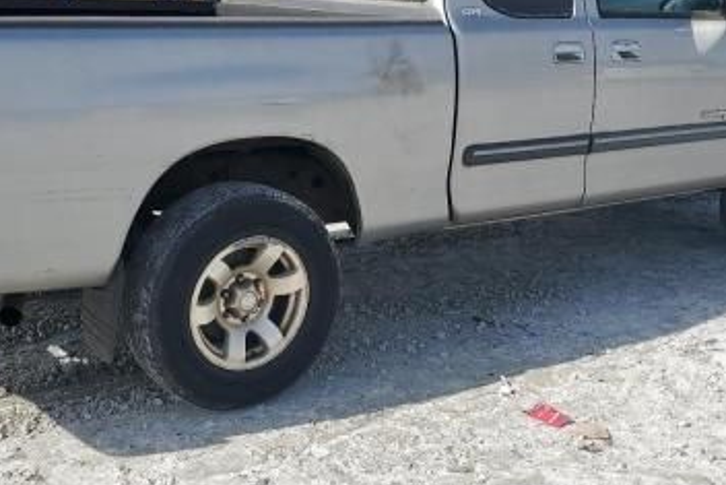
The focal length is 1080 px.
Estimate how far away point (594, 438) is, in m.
3.760
